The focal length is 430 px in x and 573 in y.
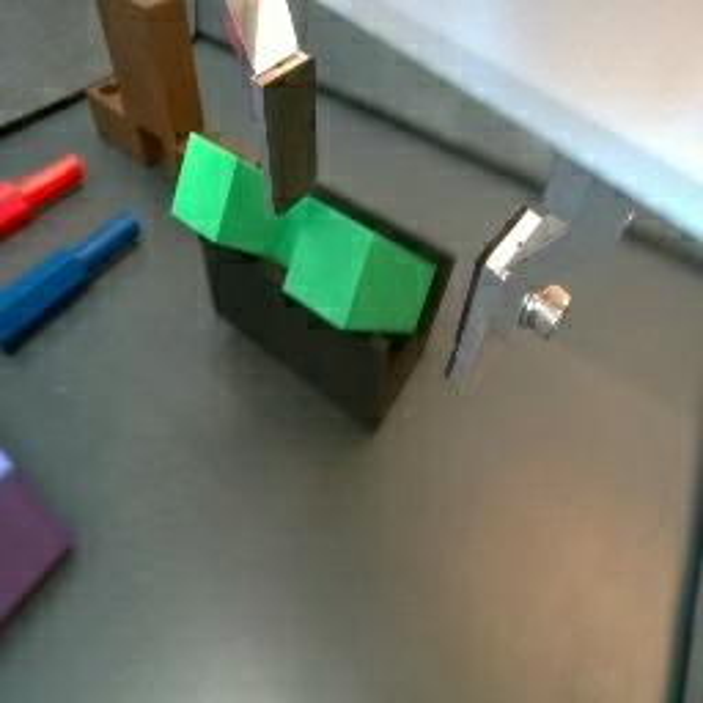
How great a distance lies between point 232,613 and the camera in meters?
0.180

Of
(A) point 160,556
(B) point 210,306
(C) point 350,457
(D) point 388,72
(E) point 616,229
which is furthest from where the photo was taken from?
(D) point 388,72

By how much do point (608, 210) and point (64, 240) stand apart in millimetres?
339

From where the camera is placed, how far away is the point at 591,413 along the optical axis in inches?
9.34

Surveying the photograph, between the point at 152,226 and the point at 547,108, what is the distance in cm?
30.6

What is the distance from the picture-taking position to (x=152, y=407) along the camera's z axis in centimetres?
23.2

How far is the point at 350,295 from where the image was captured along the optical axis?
0.543ft

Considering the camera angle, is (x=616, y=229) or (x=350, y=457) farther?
(x=350, y=457)

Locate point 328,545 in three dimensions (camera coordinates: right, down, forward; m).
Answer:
(-0.007, 0.065, 0.196)

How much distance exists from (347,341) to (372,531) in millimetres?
67

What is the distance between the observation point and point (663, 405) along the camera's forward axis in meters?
0.241

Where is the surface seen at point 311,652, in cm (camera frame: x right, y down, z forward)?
(-1.3, 9.0, 17.3)

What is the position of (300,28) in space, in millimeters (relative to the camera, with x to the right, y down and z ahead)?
(-44, -254, 443)

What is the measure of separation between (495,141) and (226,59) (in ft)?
1.000

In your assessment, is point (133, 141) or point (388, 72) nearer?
point (133, 141)

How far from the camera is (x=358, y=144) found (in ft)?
1.263

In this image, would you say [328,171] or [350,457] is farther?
[328,171]

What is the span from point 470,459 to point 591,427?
7.2 cm

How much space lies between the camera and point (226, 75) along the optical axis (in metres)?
0.456

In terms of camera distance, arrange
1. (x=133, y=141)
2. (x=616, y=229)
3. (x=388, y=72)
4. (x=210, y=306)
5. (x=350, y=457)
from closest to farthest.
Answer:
(x=616, y=229) < (x=350, y=457) < (x=210, y=306) < (x=133, y=141) < (x=388, y=72)

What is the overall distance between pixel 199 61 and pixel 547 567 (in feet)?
1.613

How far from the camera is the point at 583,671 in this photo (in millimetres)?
171

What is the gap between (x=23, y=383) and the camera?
239 mm
